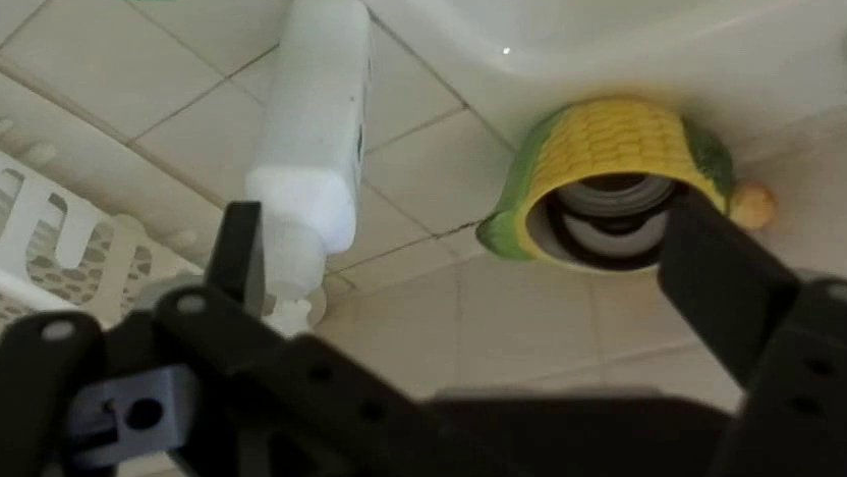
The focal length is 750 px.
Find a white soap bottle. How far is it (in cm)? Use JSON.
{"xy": [302, 177], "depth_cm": 33.3}
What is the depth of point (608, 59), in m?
0.43
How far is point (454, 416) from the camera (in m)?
0.09
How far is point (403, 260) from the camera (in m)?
0.62
